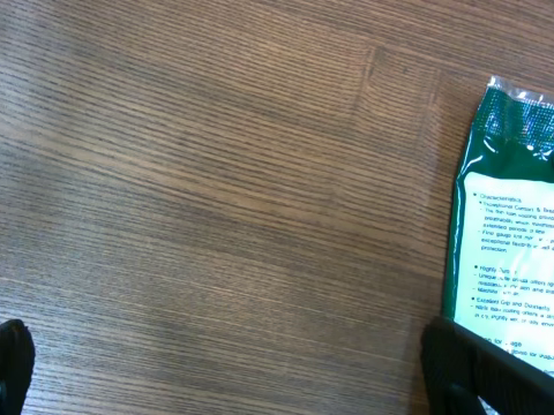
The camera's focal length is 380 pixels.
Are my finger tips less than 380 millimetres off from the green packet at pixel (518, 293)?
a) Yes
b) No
a
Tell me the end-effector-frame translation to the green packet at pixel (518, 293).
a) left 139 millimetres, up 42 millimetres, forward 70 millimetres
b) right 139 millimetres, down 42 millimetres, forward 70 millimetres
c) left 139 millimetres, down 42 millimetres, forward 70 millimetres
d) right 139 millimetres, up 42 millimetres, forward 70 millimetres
b
